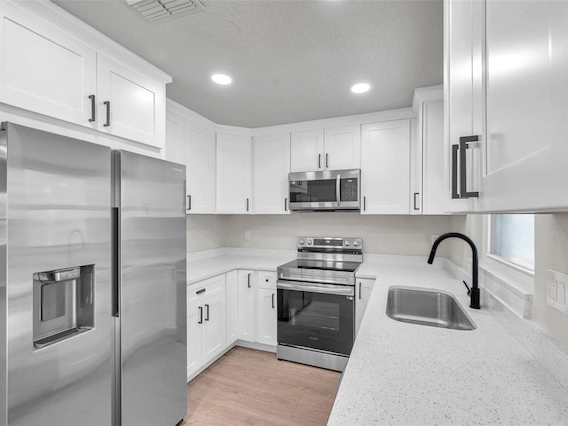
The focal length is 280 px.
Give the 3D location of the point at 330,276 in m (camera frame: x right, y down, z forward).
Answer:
(0.43, 0.58, 2.56)

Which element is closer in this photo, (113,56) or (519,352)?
(519,352)

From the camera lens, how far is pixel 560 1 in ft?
0.91

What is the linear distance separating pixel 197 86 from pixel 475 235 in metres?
2.29

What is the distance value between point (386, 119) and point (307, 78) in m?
1.04

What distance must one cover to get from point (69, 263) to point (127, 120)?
3.07 ft

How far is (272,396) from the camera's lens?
7.23ft

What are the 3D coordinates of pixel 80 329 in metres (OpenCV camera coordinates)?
(-0.91, 0.52, 1.29)

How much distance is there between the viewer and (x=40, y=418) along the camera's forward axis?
3.66 feet

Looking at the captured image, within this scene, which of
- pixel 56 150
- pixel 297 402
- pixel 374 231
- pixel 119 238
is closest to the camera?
pixel 56 150

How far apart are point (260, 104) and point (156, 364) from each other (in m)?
2.11

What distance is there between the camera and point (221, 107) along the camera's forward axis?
2605 millimetres

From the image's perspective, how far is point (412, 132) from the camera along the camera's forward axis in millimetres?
2582

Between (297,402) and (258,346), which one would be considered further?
(258,346)

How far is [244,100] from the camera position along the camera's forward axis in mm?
2438

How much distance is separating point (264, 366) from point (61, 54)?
2674mm

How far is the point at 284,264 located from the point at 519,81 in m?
2.67

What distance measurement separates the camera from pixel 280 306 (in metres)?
2.73

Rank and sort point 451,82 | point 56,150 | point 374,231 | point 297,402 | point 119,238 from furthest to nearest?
point 374,231, point 297,402, point 119,238, point 56,150, point 451,82

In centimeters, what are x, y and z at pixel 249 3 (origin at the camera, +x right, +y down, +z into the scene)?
(-16, -98, 133)

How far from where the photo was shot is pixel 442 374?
865mm

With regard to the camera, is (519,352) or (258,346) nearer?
(519,352)

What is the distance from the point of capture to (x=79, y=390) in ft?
4.11
